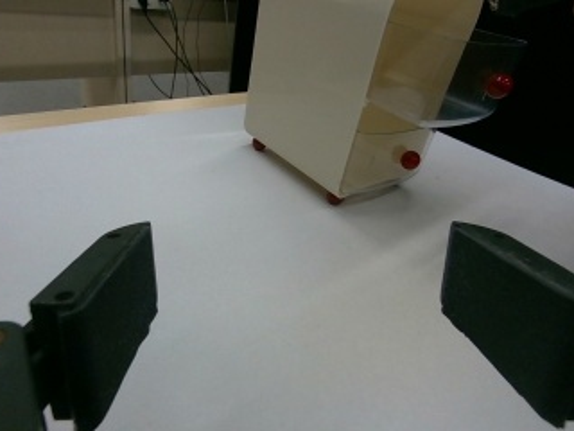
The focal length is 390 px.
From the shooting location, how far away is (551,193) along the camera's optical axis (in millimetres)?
521

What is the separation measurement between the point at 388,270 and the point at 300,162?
0.137 m

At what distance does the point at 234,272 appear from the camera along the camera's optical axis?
10.93 inches

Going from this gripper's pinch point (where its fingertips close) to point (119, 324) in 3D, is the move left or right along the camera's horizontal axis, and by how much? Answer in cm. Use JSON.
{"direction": "left", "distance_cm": 3.8}

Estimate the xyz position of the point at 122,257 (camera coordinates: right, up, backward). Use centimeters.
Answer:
(-3.4, -0.9, -7.8)

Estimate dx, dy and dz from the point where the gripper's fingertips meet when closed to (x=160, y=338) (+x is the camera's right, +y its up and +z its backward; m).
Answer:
(-0.077, -0.064, -0.107)

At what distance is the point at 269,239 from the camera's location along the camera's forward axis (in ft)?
1.038

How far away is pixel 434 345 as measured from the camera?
25.6 cm

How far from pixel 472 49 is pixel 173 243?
0.829 ft

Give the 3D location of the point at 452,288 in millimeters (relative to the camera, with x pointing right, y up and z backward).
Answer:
(46, -20, -112)

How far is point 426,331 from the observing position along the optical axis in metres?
0.266

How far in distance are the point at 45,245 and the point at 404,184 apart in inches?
14.39

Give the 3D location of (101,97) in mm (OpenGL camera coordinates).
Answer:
(-853, 540, -1731)

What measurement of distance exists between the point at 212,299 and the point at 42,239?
13.1cm

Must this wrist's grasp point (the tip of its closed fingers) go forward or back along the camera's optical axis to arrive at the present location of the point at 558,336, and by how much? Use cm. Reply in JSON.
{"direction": "back", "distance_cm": 3.7}

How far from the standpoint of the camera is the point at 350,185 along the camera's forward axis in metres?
0.363

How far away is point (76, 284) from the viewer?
0.067 metres

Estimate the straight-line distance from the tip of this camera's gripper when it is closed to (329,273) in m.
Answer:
0.188

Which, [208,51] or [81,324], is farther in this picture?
[208,51]

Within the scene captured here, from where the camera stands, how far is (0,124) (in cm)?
41.6

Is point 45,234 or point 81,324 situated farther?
point 45,234

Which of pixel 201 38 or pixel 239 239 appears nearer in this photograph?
pixel 239 239

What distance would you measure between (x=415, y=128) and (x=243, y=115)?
265 mm

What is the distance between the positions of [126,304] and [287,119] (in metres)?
0.325

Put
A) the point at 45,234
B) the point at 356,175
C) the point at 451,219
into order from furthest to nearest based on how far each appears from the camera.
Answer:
the point at 451,219 → the point at 356,175 → the point at 45,234

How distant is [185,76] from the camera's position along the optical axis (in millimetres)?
1906

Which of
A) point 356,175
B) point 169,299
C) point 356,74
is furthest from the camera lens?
point 356,175
